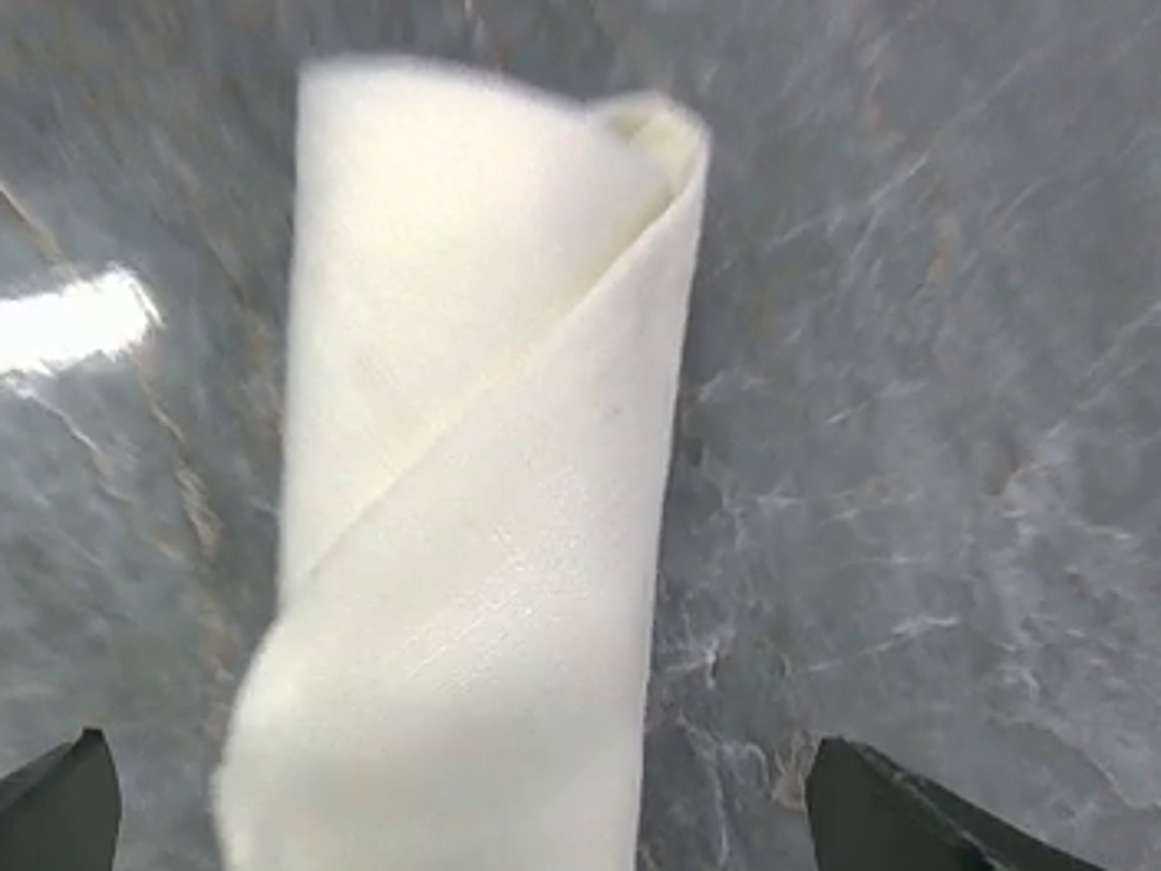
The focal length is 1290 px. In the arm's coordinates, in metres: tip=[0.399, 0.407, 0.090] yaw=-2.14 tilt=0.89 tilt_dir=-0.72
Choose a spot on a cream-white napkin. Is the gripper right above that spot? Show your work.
Cream-white napkin: at (430, 767)
Where the gripper would land: (433, 762)
Offset right in the image ~ 0.000 m
Offset up in the image ~ -0.001 m
Image right, in the arm's axes = (cos(yaw), sin(yaw)) = (cos(-2.14), sin(-2.14)) = (-0.539, -0.842)
Image up, in the arm's axes = (-sin(yaw), cos(yaw)) = (0.842, -0.539)
Move = offset right * image right + offset up * image up = 0.000 * (-0.539, -0.842) + (-0.001) * (0.842, -0.539) = (-0.001, 0.001) m
Target = tip + move = (0.399, 0.407) + (-0.001, 0.001) = (0.398, 0.408) m
Distance to move = sqrt((-0.001)**2 + 0.001**2) = 0.001 m
Lined up (within 0.02 m)? 0.001 < 0.02, so yes
